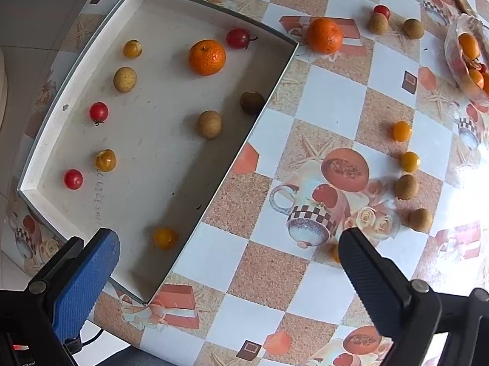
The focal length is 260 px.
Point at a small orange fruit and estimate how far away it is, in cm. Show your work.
Position in the image: (207, 57)
Endpoints: (188, 57), (226, 57)
Apparent size = 226 - 188 = 38 px
Physical size ≈ 3.6 cm
Depth = focal length * physical size / apparent size = 260 * 3.6 / 38 = 24.6 cm
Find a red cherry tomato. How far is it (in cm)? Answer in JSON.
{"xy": [72, 176], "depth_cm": 24.8}
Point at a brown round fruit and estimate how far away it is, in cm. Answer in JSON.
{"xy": [124, 76], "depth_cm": 24.8}
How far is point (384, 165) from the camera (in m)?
0.239
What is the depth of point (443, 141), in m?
0.232
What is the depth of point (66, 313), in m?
0.061
